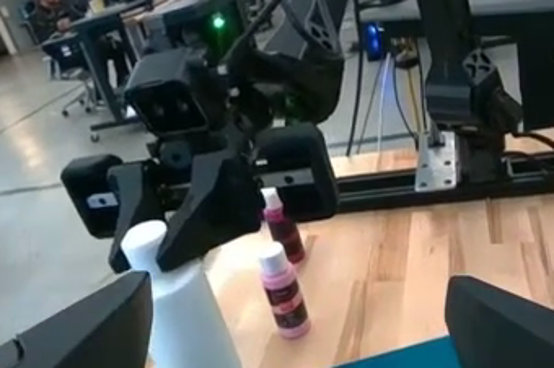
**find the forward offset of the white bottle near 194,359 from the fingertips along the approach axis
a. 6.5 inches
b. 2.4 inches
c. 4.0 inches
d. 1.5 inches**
a.

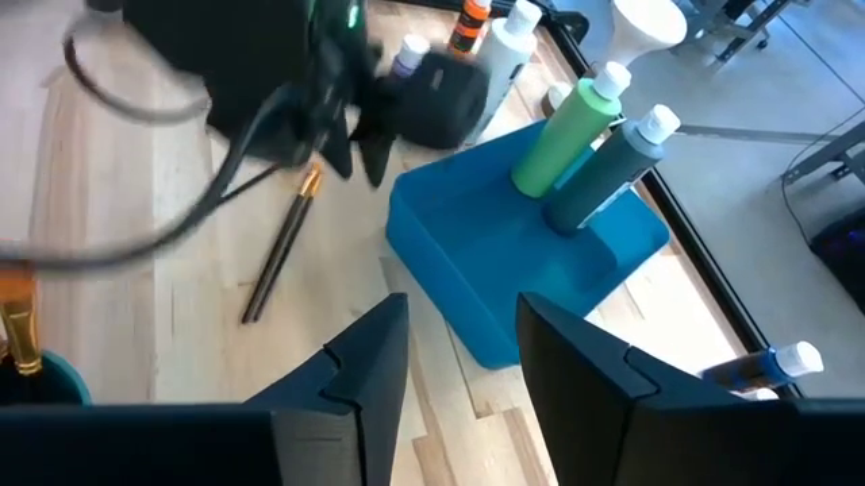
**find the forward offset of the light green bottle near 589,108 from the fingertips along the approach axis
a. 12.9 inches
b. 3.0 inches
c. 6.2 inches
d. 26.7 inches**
a.

